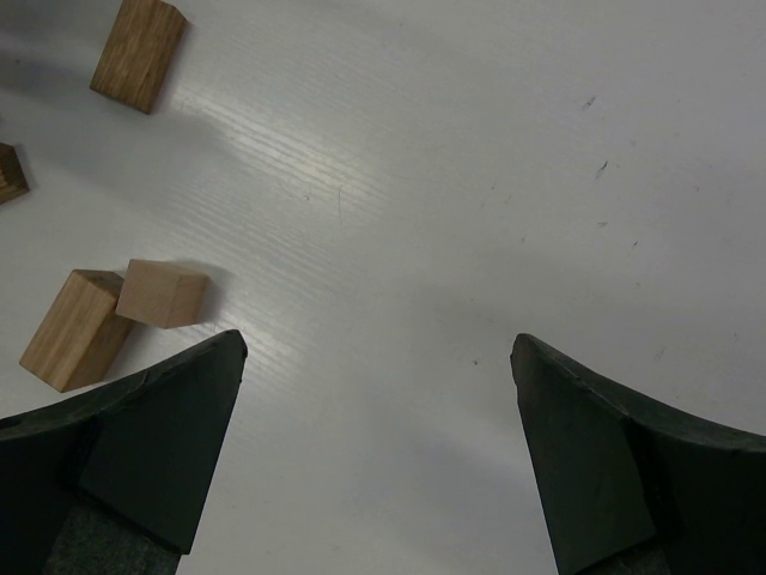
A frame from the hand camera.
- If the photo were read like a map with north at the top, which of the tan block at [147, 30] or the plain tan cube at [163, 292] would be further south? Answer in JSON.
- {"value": "the plain tan cube"}
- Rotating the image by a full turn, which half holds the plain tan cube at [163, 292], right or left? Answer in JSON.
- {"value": "left"}
